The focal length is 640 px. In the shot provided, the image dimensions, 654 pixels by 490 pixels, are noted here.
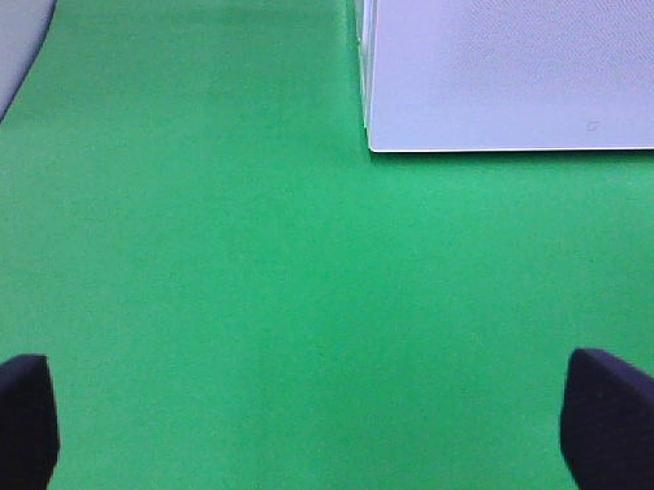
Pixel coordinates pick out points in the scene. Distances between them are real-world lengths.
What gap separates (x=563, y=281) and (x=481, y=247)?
61 mm

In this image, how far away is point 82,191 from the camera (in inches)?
21.06

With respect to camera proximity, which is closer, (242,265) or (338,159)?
(242,265)

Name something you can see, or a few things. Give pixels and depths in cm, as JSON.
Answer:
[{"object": "green cover", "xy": [222, 272], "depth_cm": 47.2}]

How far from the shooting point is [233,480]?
0.371m

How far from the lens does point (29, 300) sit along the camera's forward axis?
46.1cm

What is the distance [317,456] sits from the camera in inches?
14.93

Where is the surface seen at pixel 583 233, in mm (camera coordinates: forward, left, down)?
(485, -190, -9)

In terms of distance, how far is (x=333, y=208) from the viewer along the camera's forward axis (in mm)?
510

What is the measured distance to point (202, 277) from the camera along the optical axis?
469mm

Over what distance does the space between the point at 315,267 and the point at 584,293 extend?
0.616 feet

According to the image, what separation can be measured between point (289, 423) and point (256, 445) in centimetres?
2.3

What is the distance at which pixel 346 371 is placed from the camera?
41.5 cm

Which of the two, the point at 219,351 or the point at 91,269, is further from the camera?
the point at 91,269

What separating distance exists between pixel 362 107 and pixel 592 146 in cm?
19.9

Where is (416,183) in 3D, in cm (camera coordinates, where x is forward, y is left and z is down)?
(52.5, -7.3, -5.0)

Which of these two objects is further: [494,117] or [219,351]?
[494,117]

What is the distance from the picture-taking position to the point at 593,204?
0.504 metres
